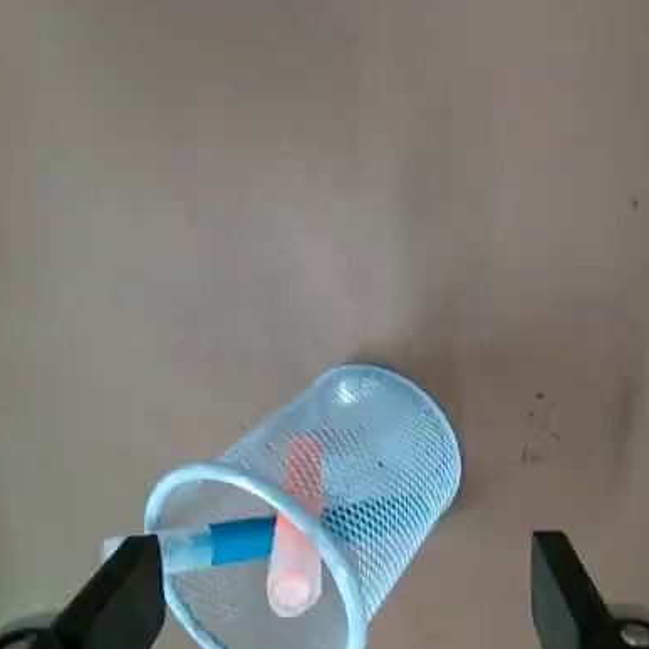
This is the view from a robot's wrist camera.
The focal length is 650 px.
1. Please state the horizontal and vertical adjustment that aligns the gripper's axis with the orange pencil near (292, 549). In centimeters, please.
Left 2.0 cm and down 2.2 cm.
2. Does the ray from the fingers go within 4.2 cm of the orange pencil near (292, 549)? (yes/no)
Yes.
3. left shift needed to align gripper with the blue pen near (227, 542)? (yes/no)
Yes.
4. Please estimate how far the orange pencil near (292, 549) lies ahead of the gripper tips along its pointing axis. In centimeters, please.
~3.8 cm.
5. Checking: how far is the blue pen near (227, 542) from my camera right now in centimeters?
~23.2 cm.
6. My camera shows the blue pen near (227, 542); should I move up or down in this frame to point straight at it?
Down.
